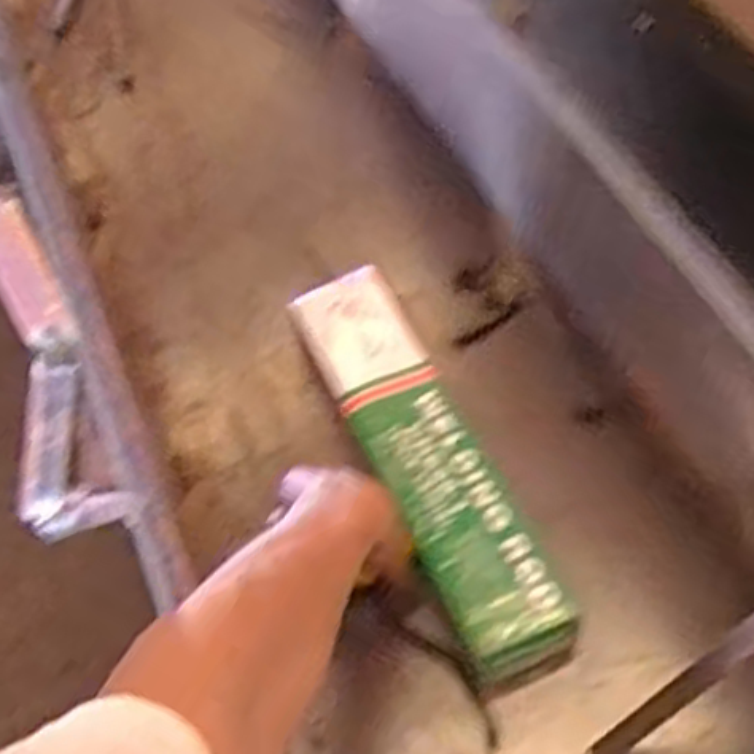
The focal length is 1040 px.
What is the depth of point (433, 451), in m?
0.783
